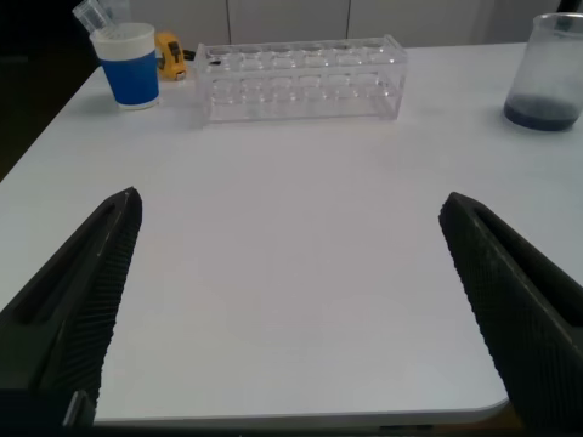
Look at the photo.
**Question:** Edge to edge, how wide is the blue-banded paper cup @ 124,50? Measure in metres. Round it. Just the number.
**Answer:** 0.06

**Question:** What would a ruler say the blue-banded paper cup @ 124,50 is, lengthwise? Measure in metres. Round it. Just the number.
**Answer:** 0.11

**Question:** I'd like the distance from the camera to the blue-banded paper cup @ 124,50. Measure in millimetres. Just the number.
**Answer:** 464

